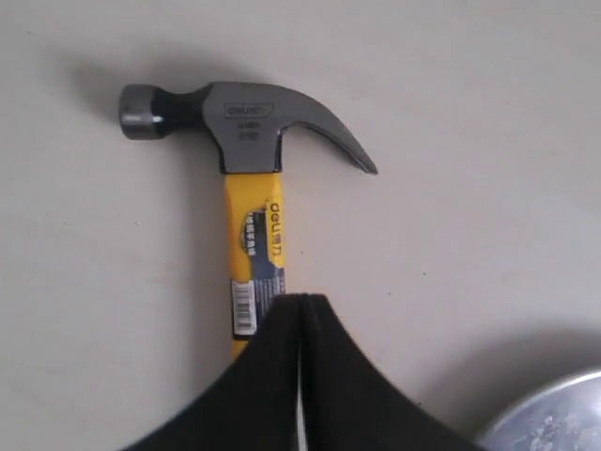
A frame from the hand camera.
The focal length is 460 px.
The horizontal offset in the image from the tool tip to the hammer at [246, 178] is 2.4 cm to the left.
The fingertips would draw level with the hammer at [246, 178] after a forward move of 8.4 cm.
